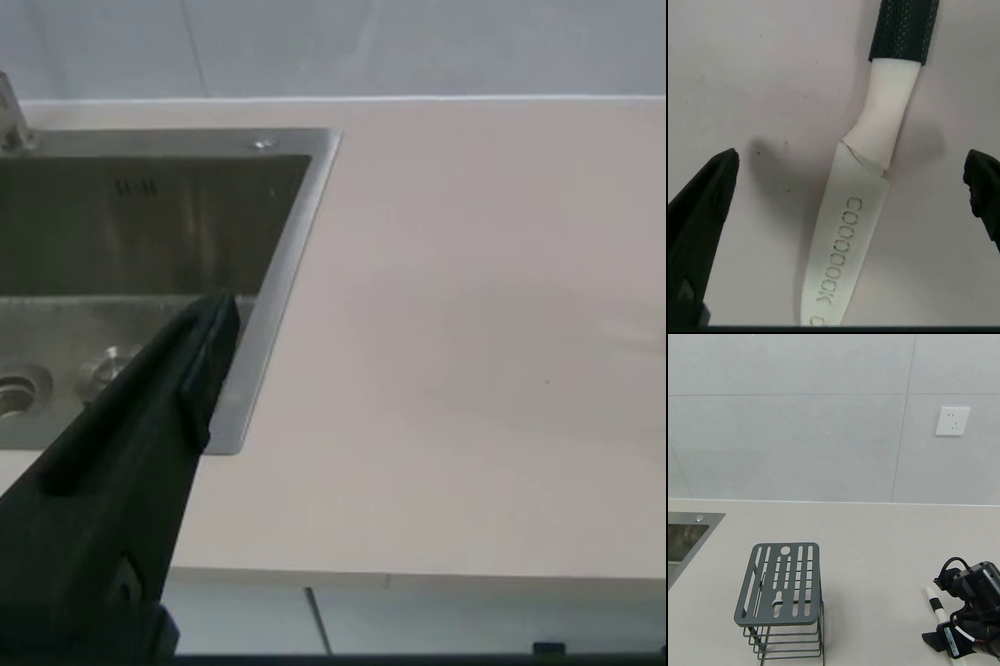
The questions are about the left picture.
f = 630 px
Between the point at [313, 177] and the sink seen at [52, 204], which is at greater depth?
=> The sink seen at [52, 204].
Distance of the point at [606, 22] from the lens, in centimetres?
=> 64 cm.
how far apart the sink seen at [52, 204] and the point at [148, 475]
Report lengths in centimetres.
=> 67 cm.
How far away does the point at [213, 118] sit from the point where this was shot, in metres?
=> 0.71 m.
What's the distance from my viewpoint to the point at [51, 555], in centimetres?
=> 8 cm.
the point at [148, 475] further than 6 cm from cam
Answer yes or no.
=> Yes.
